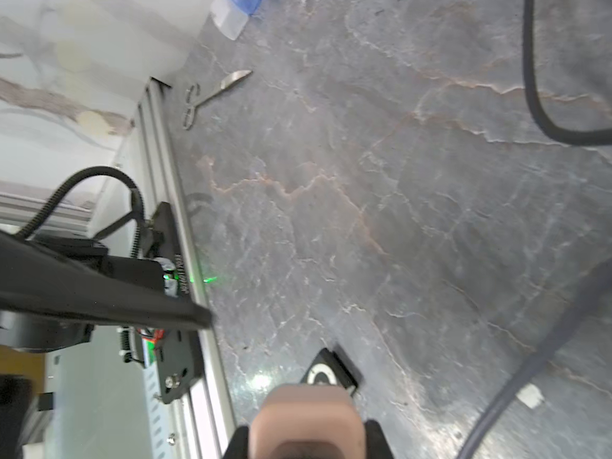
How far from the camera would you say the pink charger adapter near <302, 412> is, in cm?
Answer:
It's 7.3 centimeters away.
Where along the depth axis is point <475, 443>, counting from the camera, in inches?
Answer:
6.0 inches, roughly.
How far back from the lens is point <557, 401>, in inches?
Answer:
Looks like 5.4 inches.
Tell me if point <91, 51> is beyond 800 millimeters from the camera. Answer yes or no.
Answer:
no
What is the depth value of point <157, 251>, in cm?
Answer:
The depth is 39.3 centimeters.
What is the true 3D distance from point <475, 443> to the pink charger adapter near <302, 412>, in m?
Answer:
The distance is about 0.122 meters.
